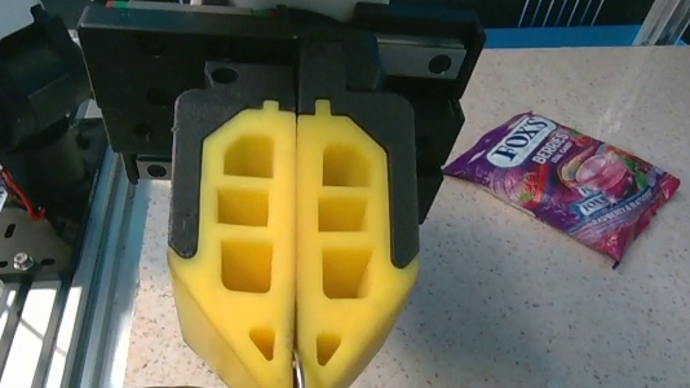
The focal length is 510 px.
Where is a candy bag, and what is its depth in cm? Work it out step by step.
Position in the image: (593, 190)
Endpoints: (484, 135), (649, 222)
Apparent size = √((649 − 484)² + (222 − 135)²) = 187 px
True size ≈ 16.2 cm
Distance = focal length × true size ÷ apparent size = 510 × 16.2 ÷ 187 = 44.2 cm
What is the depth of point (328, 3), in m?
0.130
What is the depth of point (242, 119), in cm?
10.8
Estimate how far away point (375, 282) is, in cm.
10.1
